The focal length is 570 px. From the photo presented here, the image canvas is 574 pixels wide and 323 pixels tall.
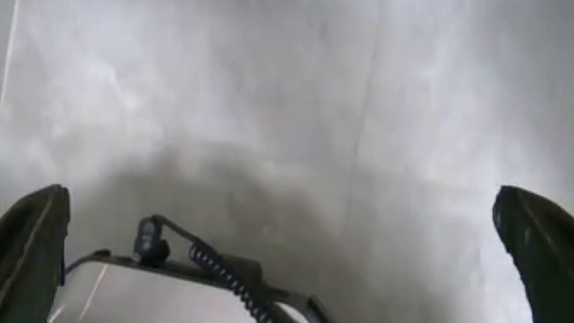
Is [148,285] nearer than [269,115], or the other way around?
[148,285]

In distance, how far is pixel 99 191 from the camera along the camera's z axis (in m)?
0.847

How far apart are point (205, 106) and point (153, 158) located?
11.0 centimetres

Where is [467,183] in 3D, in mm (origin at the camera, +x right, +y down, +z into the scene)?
(230, 29, 752)

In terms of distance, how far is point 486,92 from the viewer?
75.3 centimetres

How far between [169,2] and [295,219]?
0.359 m

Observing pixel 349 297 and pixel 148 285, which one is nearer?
pixel 148 285

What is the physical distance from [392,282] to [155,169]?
1.225 ft

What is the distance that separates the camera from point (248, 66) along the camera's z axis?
0.806 m

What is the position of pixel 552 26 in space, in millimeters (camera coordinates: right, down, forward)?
(323, -163, 741)

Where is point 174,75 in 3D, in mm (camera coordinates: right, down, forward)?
(-164, -123, 824)

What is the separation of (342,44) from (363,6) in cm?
5.5

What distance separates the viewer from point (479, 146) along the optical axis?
75.1 cm

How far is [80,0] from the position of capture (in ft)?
2.791

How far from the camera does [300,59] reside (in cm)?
79.4

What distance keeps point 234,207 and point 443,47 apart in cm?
34.7

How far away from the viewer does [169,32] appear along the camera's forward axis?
2.710 ft

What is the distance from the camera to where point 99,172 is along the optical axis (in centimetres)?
84.6

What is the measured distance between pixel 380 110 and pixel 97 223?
0.448 metres

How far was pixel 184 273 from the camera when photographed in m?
0.548

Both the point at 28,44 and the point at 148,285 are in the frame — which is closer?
the point at 148,285
